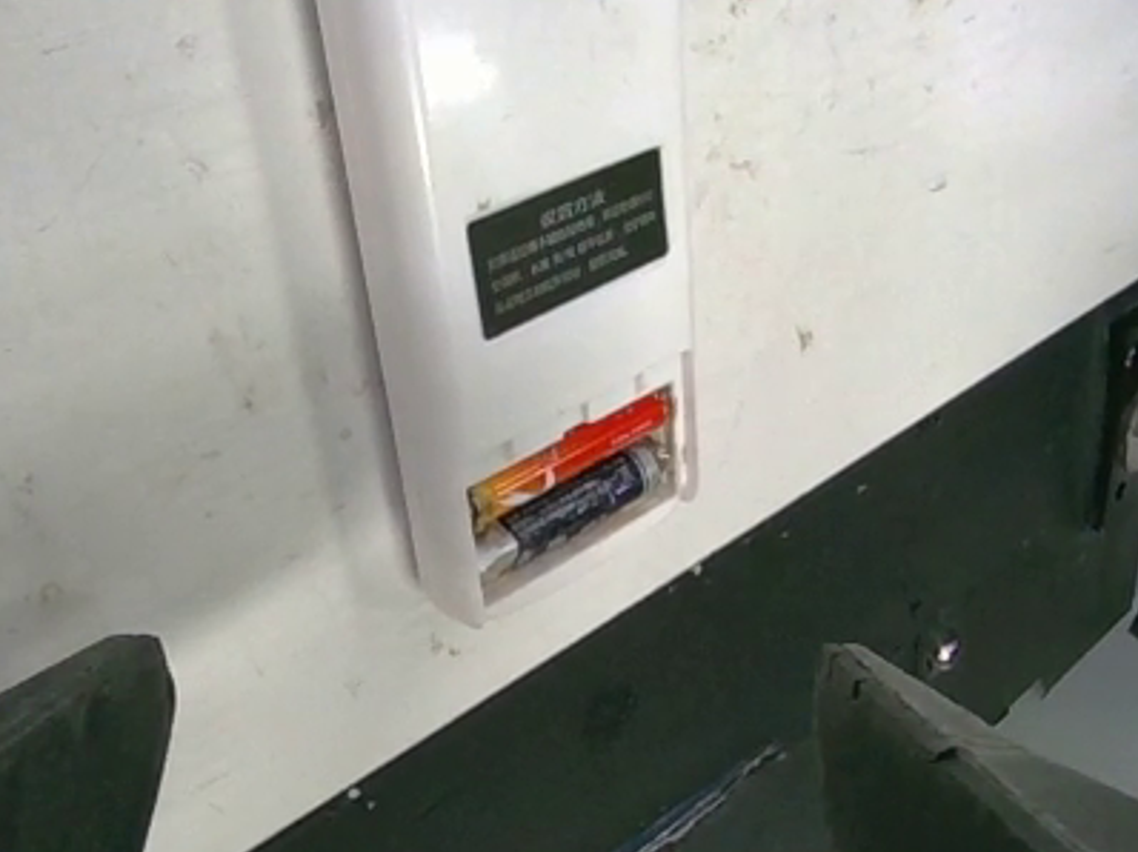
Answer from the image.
width across the small black label @ x=576, y=235 - 16 mm
the small black label @ x=576, y=235 distance from the orange battery @ x=593, y=441 - 37 mm
